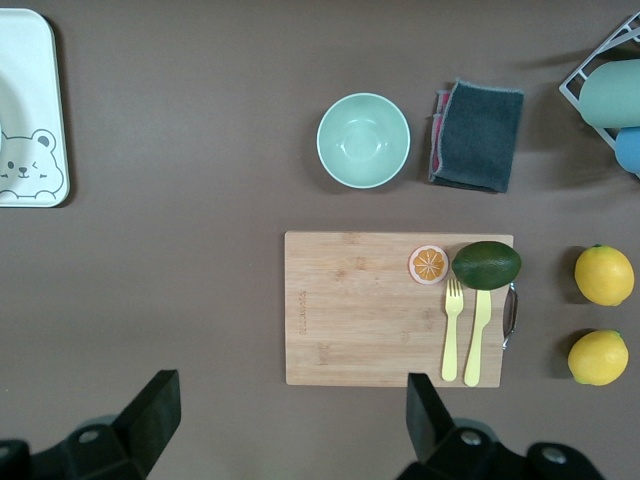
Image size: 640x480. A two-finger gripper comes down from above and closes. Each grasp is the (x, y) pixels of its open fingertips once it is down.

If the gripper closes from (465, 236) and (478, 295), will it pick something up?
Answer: Yes

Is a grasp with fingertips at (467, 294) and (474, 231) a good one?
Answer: Yes

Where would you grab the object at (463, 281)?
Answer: [[482, 233], [483, 292]]

